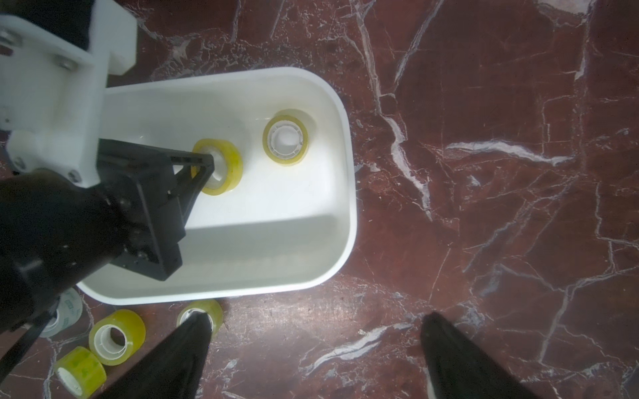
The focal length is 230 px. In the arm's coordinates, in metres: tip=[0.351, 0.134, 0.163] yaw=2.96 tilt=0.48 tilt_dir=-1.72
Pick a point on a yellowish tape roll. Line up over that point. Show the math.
Yellowish tape roll: pixel (225, 179)
Going straight down, the gripper lands at: (317, 253)
Error right in the image ~ -0.087 m
Error up in the image ~ 0.066 m
Image right, in the arm's axes = (cos(yaw), sin(yaw)) = (cos(2.96), sin(2.96)) = (-0.984, 0.181)
Image up, in the arm's axes = (-sin(yaw), cos(yaw)) = (-0.181, -0.984)
Move = error right * image right + error up * image up = -0.087 * (-0.984, 0.181) + 0.066 * (-0.181, -0.984) = (0.074, -0.081) m
New position = tip + move = (0.351, 0.134) + (0.074, -0.081) = (0.425, 0.053) m
Distance to move = sqrt(0.074**2 + (-0.081)**2) = 0.110 m
Lined up to begin with (within 0.02 m)? 0.110 >= 0.02, so no
